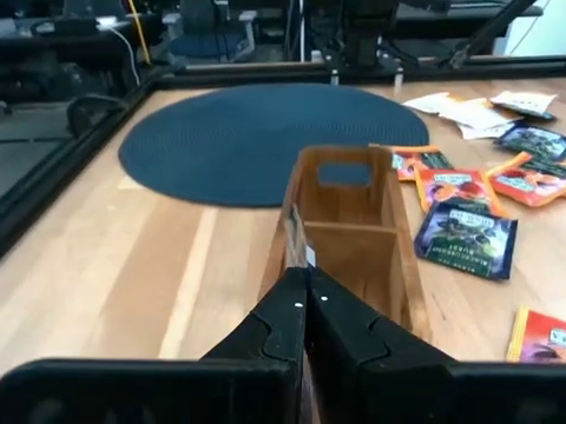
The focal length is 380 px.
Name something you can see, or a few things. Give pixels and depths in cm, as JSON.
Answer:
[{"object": "dark green sachet", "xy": [464, 236], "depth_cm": 29.3}]

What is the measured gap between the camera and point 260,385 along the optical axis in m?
0.034

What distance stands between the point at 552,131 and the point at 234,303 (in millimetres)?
424

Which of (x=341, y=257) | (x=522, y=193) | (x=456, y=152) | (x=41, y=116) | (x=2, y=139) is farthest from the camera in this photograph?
(x=41, y=116)

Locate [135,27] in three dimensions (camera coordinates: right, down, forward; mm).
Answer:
(-754, -938, 1914)

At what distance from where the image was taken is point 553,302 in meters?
0.242

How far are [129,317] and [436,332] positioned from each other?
0.188m

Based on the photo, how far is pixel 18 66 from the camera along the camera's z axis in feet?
10.565

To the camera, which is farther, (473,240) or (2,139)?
(2,139)

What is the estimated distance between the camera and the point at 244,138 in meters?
0.465

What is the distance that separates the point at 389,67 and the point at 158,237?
0.518 meters

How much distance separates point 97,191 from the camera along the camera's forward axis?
372 millimetres

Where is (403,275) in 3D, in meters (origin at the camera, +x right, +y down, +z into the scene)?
(0.061, 0.032, 0.196)

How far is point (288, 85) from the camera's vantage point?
646 millimetres

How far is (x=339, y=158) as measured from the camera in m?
0.293

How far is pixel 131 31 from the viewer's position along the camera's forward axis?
188.8 cm

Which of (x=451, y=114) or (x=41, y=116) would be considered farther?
(x=41, y=116)

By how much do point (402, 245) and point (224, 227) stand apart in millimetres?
154
